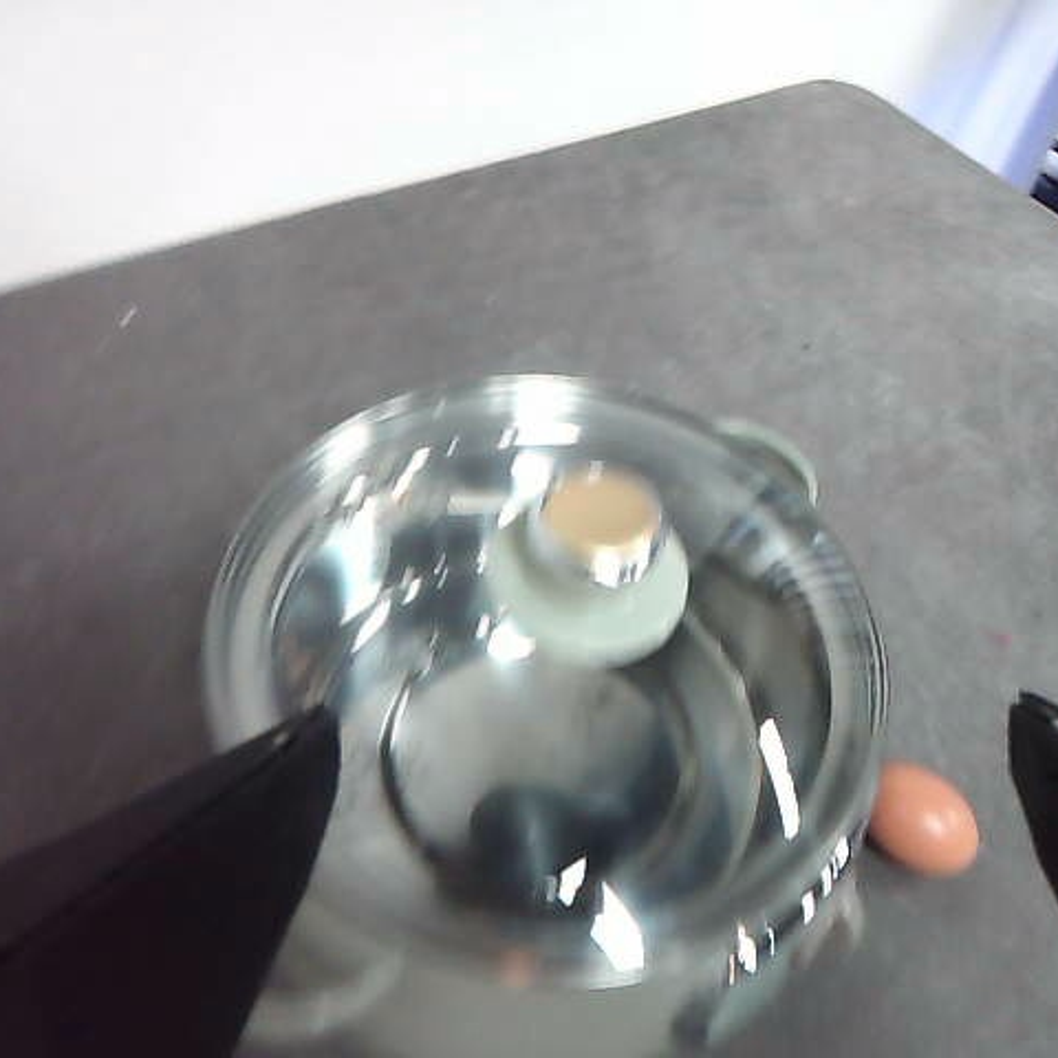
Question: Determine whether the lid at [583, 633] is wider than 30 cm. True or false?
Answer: false

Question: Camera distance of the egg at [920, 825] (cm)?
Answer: 45.8

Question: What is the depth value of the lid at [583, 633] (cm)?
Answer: 32.7

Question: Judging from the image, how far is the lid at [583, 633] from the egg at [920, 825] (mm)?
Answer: 218

